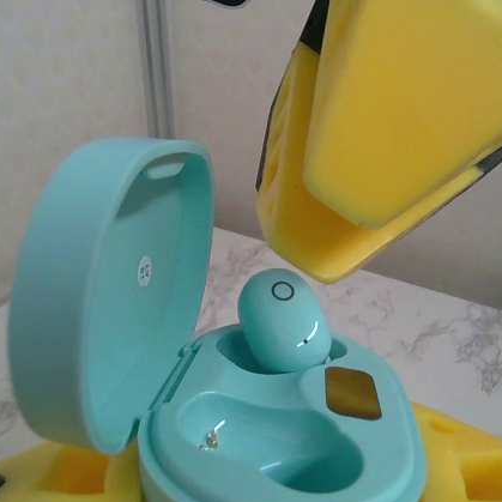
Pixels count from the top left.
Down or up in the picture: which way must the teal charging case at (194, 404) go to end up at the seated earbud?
Up
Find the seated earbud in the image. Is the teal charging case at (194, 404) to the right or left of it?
Left
